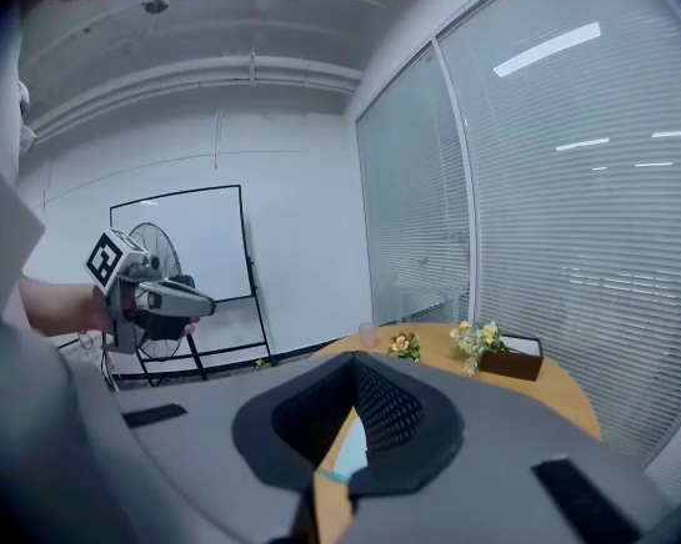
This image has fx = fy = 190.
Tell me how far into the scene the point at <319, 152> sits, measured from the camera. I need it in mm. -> I'd estimate 1896 mm.
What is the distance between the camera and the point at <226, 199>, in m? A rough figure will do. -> It's roughly 1.43 m from the lens.
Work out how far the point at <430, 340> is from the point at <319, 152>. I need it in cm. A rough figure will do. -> ~210 cm
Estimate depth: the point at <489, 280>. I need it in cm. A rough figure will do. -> Close to 77 cm.
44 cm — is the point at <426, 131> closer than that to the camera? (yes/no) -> no
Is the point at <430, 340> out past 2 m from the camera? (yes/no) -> no
